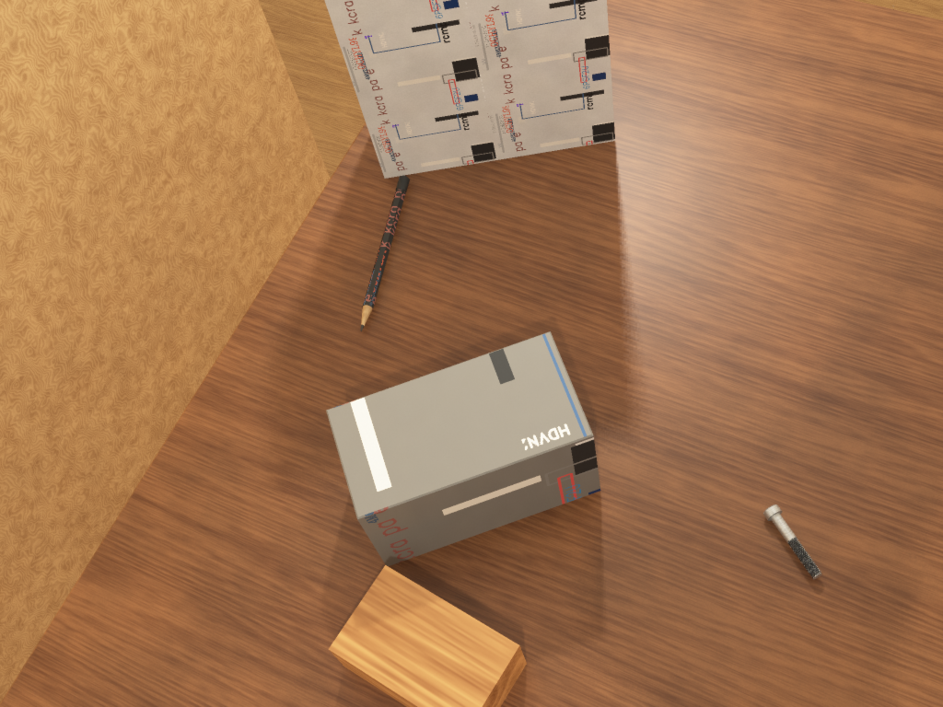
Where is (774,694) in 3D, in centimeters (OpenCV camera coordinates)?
(15.5, 17.5, 61.8)

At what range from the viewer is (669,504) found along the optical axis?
0.68 metres

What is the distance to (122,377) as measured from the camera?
1181 millimetres

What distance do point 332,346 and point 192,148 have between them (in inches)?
19.12

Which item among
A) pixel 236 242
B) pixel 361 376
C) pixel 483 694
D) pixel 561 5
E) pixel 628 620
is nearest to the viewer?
pixel 483 694

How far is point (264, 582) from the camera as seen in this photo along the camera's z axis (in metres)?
0.69

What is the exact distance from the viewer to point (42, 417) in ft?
3.58

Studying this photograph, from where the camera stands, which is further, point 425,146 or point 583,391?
point 425,146

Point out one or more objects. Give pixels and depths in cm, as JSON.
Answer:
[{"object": "box", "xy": [465, 449], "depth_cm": 62.5}, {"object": "pencil", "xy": [384, 249], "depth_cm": 77.8}]

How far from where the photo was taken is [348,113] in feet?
6.57

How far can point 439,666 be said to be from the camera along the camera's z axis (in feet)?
2.01

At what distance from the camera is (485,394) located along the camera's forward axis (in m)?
0.64

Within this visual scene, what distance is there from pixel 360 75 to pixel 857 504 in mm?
380

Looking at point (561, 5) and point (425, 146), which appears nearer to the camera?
point (561, 5)

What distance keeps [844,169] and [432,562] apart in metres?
0.36

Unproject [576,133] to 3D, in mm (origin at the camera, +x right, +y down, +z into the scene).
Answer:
(69, -144, 792)

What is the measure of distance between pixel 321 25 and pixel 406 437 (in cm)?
161.6

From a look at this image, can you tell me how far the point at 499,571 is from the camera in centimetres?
67.0
